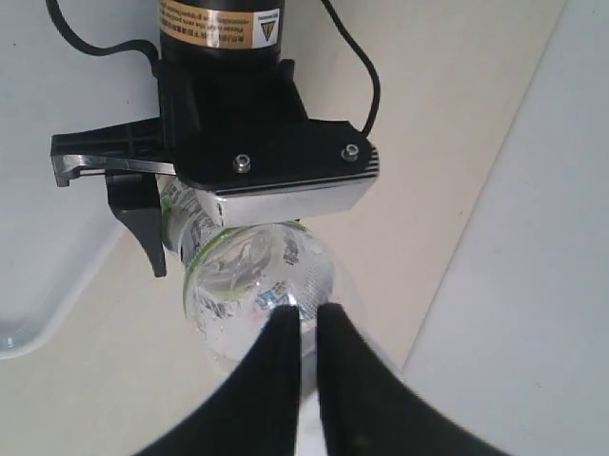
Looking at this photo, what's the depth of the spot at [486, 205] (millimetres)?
Roughly 470 millimetres.
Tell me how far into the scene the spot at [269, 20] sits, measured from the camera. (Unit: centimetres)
It's about 20.2 centimetres away.
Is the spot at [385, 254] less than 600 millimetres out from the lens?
Yes.
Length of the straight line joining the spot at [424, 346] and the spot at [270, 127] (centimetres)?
Roughly 35.2 centimetres.
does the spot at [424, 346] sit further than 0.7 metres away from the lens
No.
